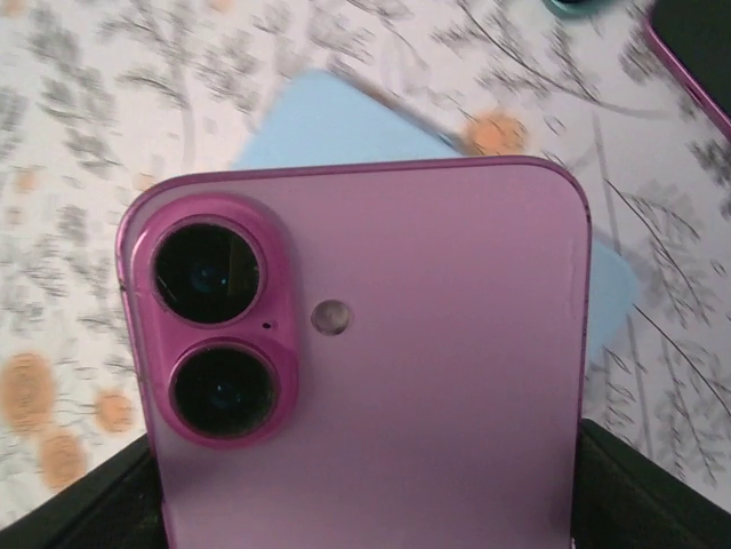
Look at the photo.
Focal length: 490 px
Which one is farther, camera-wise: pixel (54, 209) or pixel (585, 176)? Pixel (54, 209).
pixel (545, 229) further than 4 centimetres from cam Yes.
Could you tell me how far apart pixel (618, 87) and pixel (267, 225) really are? Roughly 15.3 centimetres.
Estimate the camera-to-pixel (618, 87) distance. Roughly 16.8 centimetres.
